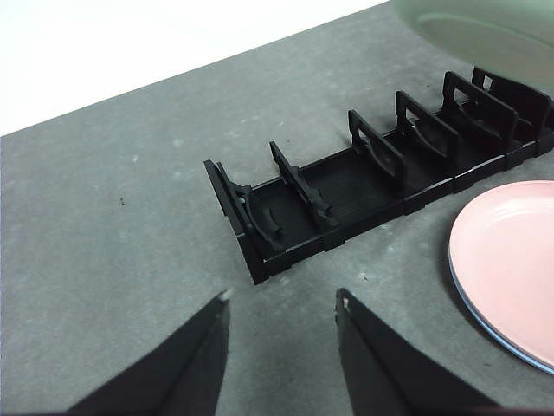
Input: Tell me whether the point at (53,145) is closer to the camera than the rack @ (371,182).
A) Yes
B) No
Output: B
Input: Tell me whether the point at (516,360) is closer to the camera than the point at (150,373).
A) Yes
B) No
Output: B
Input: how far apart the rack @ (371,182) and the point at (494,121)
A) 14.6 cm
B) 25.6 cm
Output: A
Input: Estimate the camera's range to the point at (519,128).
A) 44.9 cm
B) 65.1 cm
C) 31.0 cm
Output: A
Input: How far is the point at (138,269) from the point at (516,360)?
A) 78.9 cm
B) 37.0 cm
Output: B
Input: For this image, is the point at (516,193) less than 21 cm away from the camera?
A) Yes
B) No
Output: B
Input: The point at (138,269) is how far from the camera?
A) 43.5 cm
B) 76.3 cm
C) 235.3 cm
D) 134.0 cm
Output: A
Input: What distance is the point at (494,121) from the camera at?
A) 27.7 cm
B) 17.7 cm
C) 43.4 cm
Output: C
